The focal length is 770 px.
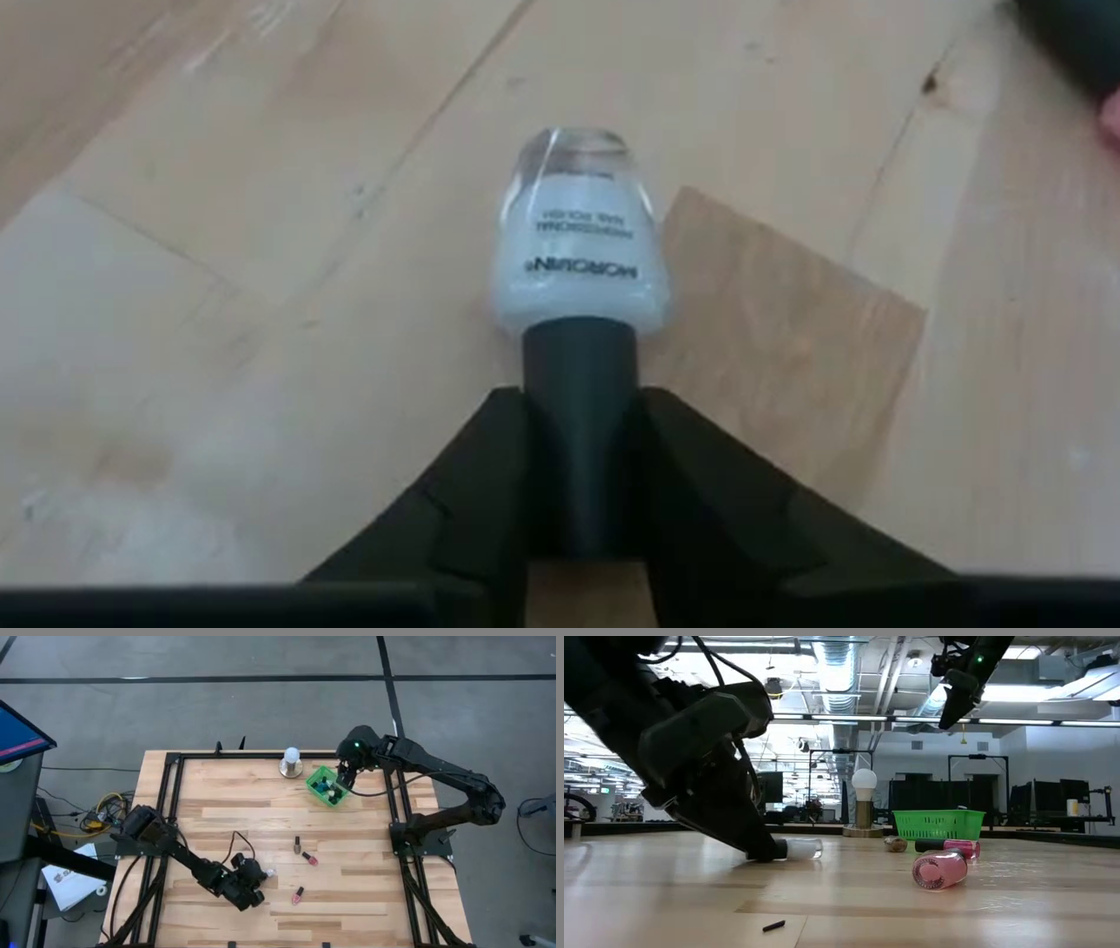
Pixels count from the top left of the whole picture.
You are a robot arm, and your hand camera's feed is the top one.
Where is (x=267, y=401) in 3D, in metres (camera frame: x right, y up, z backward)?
(-0.036, -0.011, -0.092)

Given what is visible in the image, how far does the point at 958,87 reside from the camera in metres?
0.123

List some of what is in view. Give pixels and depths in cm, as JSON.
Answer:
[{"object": "white nail polish bottle", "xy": [579, 272], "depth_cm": 9.7}]

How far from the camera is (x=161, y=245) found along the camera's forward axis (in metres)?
0.097

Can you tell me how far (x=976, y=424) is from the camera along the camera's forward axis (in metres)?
0.105

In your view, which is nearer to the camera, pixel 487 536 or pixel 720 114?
pixel 487 536

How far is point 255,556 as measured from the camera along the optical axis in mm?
87

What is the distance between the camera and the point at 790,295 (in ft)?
0.353

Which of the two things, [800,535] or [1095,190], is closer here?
[800,535]

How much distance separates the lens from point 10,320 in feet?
0.298

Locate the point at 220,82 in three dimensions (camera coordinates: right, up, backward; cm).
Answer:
(-4.9, 3.3, -10.6)

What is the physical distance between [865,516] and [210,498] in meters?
0.080

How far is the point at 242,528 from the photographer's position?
3.44 inches

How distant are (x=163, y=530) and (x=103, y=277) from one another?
34mm

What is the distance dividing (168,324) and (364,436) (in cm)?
2.9

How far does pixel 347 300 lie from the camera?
0.098m

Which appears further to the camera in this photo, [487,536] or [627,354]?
[627,354]

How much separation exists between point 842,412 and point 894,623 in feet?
0.203
